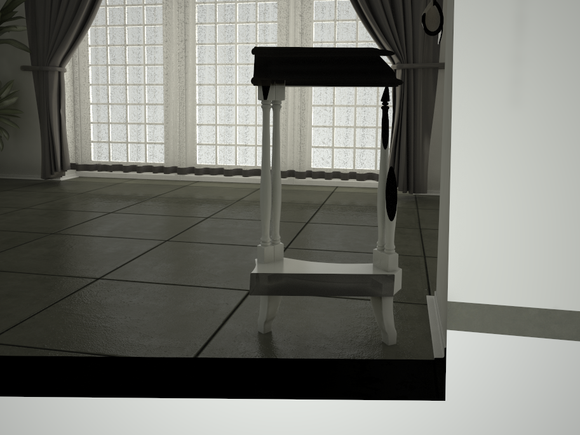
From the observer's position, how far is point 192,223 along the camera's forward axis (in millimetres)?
3092

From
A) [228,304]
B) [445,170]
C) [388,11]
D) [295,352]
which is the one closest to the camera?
[295,352]

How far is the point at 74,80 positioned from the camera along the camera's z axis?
180 inches

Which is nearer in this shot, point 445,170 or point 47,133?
point 445,170

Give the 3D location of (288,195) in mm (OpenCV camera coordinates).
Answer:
(-9, -158, 4087)

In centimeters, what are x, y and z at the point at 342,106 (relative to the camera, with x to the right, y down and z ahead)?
(40, -84, 420)

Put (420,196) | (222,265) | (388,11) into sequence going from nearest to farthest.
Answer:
(222,265)
(388,11)
(420,196)

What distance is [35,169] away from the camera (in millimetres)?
4835

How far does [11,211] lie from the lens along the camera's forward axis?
338 cm

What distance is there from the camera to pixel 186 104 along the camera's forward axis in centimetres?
436

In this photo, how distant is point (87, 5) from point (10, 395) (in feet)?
11.5

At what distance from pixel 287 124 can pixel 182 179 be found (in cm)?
116

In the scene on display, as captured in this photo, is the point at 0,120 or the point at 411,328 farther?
the point at 0,120

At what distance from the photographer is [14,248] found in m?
2.52

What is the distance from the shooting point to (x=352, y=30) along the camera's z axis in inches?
157

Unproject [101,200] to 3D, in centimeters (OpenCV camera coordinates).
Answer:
(-128, -11, 379)

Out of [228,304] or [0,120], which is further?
[0,120]

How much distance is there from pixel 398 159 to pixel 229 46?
155 centimetres

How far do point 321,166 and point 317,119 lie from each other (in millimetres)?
370

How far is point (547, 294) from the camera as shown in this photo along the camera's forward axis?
6.07 ft

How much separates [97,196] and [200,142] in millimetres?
895

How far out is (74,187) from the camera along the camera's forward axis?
4378 millimetres

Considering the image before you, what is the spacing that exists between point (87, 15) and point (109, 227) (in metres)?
2.15
